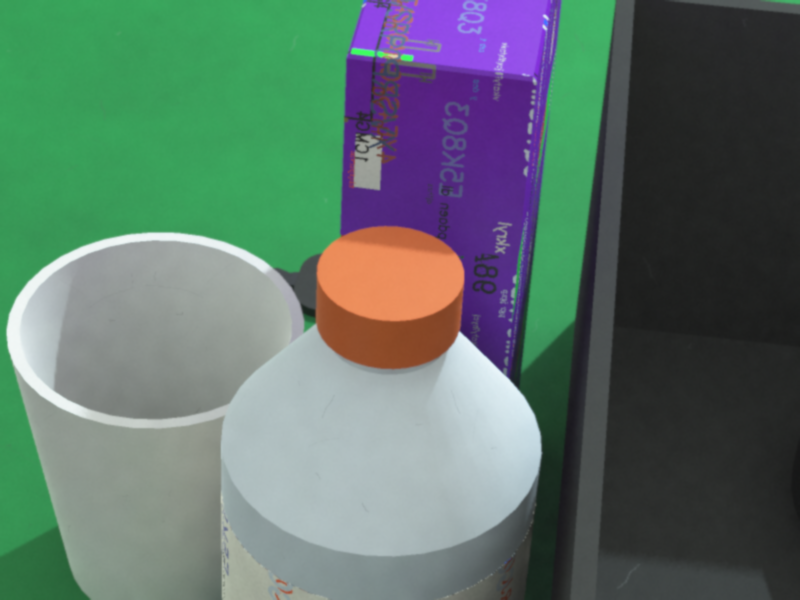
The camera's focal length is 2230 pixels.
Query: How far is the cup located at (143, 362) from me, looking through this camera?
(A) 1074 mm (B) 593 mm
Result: B
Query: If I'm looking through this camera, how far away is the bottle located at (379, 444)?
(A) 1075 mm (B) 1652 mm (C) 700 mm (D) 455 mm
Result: D
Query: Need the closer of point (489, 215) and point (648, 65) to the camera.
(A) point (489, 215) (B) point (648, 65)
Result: A
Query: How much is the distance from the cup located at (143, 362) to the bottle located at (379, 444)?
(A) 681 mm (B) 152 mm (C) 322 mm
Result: B
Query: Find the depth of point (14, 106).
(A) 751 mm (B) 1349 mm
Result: A
